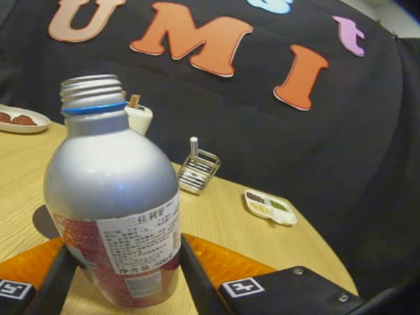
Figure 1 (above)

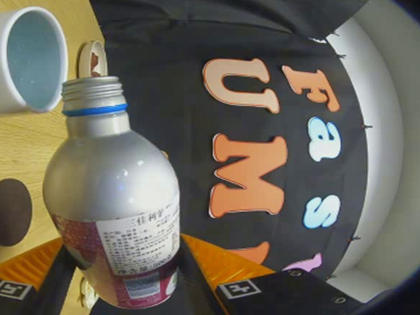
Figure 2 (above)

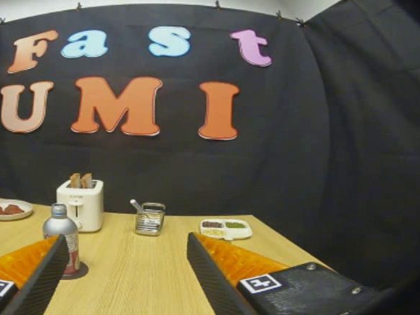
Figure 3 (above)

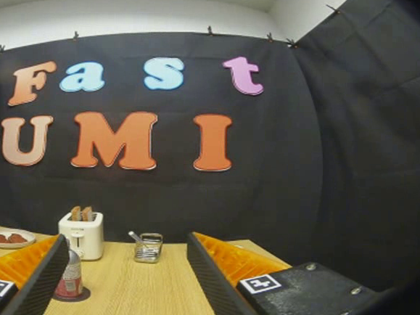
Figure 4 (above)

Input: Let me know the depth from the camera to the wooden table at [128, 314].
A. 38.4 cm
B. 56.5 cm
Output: A
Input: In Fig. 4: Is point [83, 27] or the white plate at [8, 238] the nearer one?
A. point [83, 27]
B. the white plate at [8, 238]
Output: B
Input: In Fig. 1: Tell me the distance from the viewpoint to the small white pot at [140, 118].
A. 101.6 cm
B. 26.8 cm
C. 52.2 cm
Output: C
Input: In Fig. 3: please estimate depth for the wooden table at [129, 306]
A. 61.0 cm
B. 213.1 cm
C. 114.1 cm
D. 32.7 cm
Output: D
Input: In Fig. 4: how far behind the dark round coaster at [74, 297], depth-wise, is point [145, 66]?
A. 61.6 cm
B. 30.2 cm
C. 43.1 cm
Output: A
